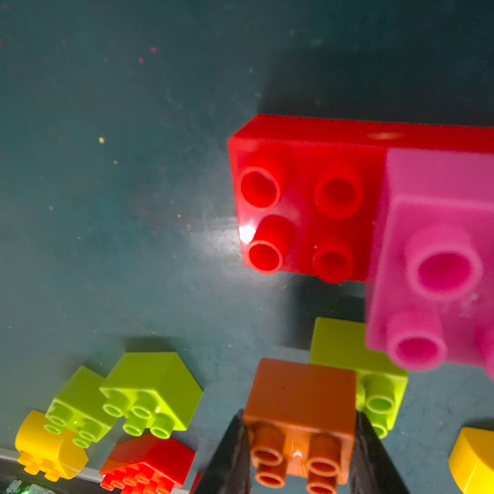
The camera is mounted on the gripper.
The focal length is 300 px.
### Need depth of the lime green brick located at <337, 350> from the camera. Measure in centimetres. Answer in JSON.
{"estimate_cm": 10.0}

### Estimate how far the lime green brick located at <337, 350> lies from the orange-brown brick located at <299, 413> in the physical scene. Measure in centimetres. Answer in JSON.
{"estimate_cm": 2.4}

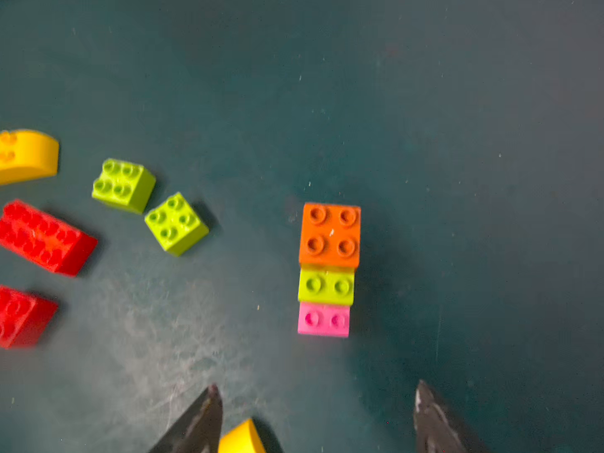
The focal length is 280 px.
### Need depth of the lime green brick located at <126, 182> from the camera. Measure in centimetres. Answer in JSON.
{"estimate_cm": 23.2}

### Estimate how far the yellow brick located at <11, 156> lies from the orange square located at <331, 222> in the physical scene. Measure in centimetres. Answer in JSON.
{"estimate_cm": 28.5}

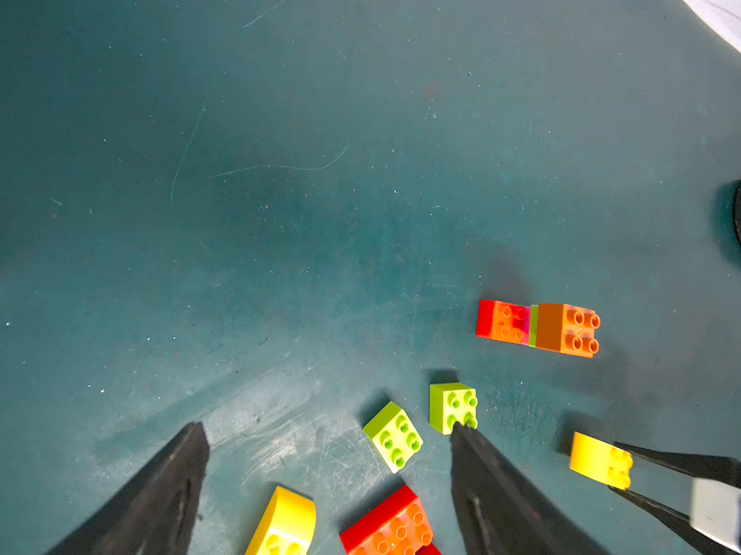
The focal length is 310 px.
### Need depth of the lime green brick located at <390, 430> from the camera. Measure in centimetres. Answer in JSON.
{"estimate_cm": 23.2}

